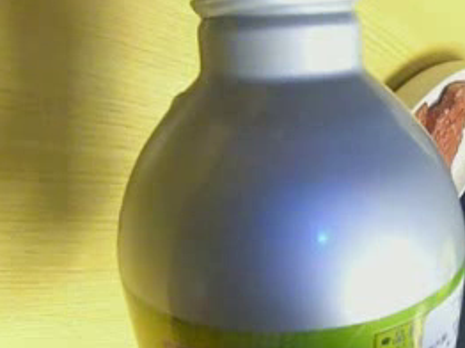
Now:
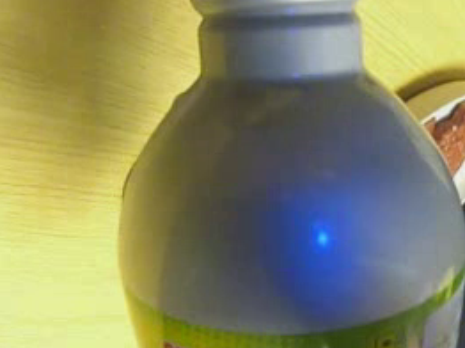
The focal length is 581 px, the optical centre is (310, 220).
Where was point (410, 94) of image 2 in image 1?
[399, 83]
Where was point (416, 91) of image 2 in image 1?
[403, 79]
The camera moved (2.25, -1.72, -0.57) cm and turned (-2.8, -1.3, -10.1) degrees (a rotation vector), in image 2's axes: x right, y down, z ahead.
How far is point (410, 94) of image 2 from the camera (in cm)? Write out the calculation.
Match in image 1: (399, 83)
Lens distortion: too large to triangulate
Depth: about 42.6 cm
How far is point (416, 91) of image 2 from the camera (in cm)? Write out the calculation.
Match in image 1: (403, 79)
Lens distortion: too large to triangulate
Depth: about 42.6 cm
